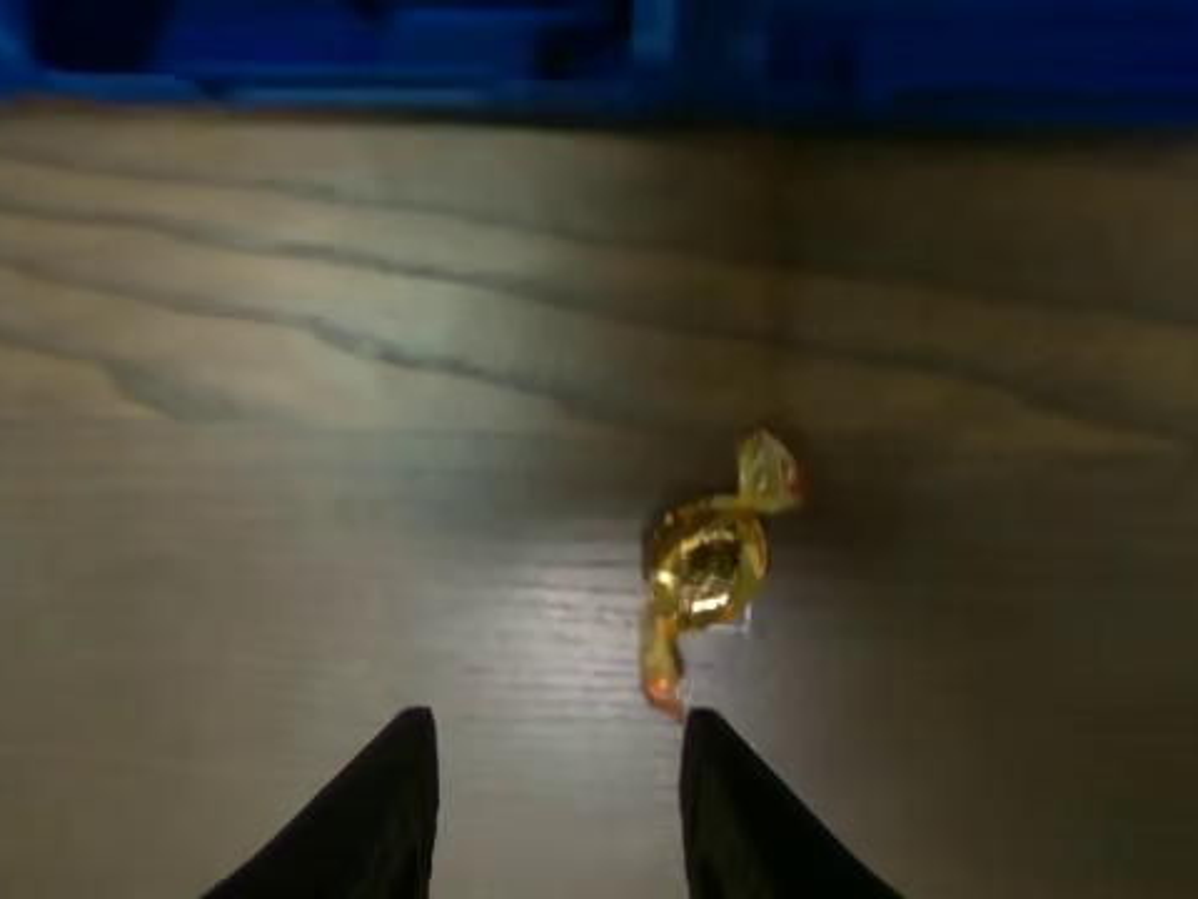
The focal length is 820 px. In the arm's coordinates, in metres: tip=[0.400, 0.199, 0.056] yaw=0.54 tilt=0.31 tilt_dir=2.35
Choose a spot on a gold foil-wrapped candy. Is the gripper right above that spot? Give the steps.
Gold foil-wrapped candy: at (705, 540)
Spot straight below the gripper: (600, 542)
Offset right in the picture ≈ 0.019 m
Offset up in the picture ≈ 0.005 m
Picture right, in the arm's axes = (cos(yaw), sin(yaw)) = (cos(0.54), sin(0.54)) = (0.858, 0.514)
Picture up, in the arm's axes = (-sin(yaw), cos(yaw)) = (-0.514, 0.858)
Move = offset right · picture right + offset up · picture up = 0.019 · (0.858, 0.514) + 0.005 · (-0.514, 0.858) = (0.014, 0.014) m
New position = tip + move = (0.400, 0.199) + (0.014, 0.014) = (0.414, 0.213) m
Length of the move = √(0.014² + 0.014²) = 0.01980 m
Lined up (within 0.02 m)? 0.01980 < 0.02, so yes
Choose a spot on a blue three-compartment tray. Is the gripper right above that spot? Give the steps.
Blue three-compartment tray: at (1091, 63)
Spot straight below the gripper: (600, 542)
Offset right in the picture ≈ 0.070 m
Offset up in the picture ≈ 0.083 m
Picture right, in the arm's axes = (cos(yaw), sin(yaw)) = (cos(0.54), sin(0.54)) = (0.858, 0.514)
Picture up, in the arm's axes = (-sin(yaw), cos(yaw)) = (-0.514, 0.858)
Move = offset right · picture right + offset up · picture up = 0.070 · (0.858, 0.514) + 0.083 · (-0.514, 0.858) = (0.017, 0.107) m
New position = tip + move = (0.400, 0.199) + (0.017, 0.107) = (0.417, 0.306) m
Length of the move = √(0.017² + 0.107²) = 0.108 m
Lined up (within 0.02 m)? 0.108 ≥ 0.02, so no
